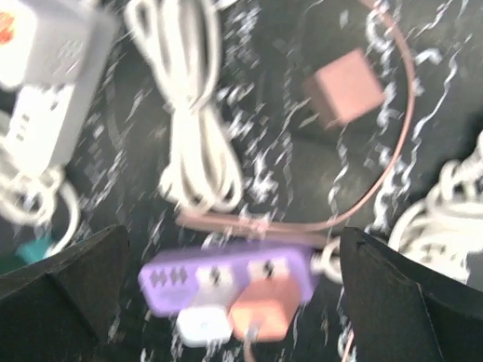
Q: Seen from the wrist camera, should the robot steer its gripper left or right to retreat from the brownish-pink charger plug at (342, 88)?
A: left
Q: If the camera were centred on the purple power strip and should pan to centre the brownish-pink charger plug, which pan direction would be an error, left or right?
A: left
Q: A person stands in front of the camera, facing it. Which of their hands, left or right, is nearer to the purple power strip?
A: right
